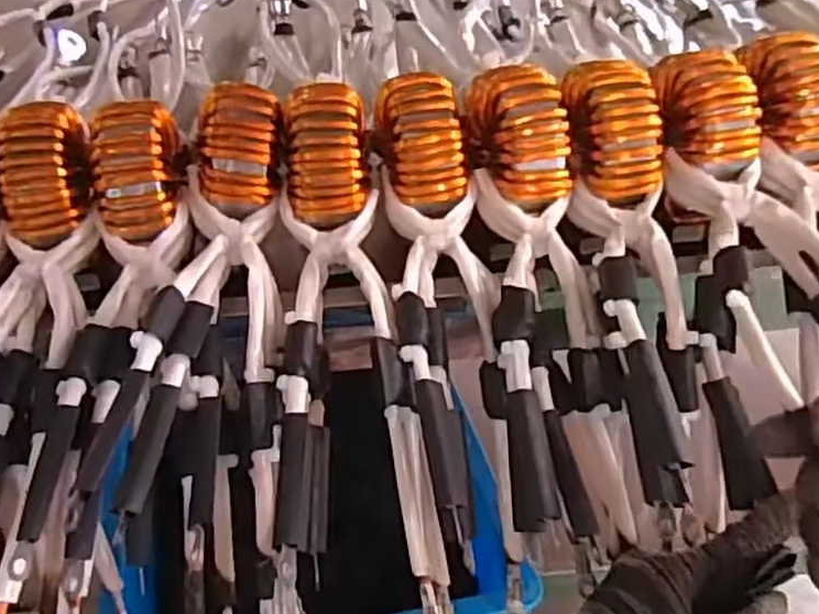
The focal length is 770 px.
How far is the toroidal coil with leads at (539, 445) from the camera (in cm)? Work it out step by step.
Edges: (519, 63), (582, 591)
True size: about 26.2 cm
Size in pixels = sqrt((582 - 519)^2 + (591 - 63)^2) = 532 px
Distance = focal length * true size / size in pixels = 770 * 26.2 / 532 = 37.9 cm
